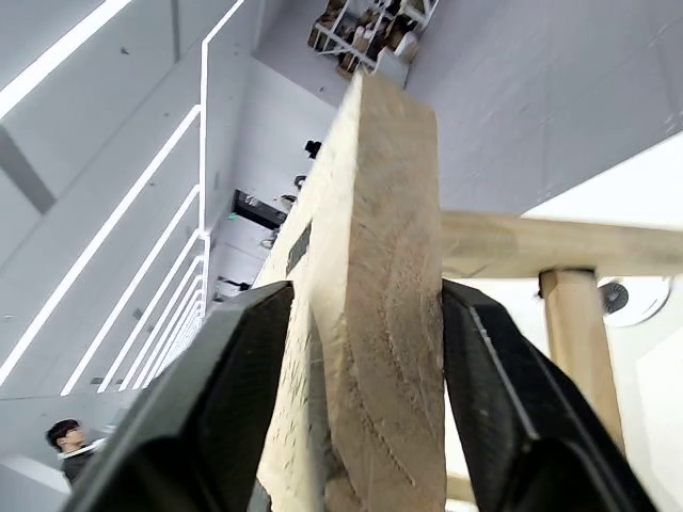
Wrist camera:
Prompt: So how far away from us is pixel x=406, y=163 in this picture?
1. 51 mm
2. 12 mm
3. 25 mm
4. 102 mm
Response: 4

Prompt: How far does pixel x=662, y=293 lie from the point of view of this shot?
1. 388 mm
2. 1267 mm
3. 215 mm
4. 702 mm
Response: 3

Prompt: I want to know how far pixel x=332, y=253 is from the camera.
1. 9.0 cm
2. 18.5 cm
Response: 1

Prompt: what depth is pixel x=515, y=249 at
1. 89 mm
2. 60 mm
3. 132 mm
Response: 3

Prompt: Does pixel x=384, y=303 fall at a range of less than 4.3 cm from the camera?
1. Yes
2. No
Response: 2

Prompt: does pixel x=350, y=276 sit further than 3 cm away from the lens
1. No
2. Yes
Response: 2

